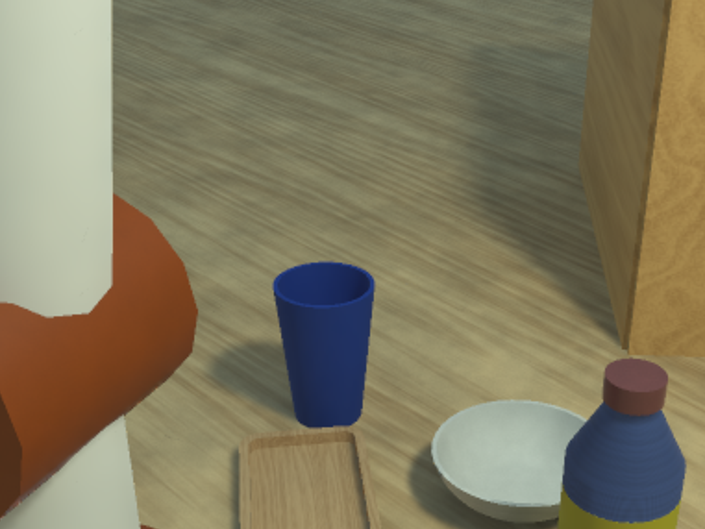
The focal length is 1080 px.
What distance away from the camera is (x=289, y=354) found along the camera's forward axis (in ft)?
2.35

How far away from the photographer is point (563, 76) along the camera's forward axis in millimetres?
1484

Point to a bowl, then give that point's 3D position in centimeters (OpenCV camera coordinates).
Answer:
[507, 457], at (10.1, 12.6, 69.2)

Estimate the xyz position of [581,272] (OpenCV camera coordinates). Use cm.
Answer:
(20.3, 0.7, 94.3)

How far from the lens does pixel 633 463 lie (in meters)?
0.49

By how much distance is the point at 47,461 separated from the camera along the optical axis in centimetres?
43.4

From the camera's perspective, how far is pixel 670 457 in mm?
493

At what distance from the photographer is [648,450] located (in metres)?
0.49

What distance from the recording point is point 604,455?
492 mm

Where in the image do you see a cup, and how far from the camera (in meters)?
(326, 339), 0.694 meters

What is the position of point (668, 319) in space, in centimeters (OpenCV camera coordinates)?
(24.0, 4.1, 79.8)

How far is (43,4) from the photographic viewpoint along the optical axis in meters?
0.38

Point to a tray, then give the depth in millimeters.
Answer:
(306, 498), 664 millimeters
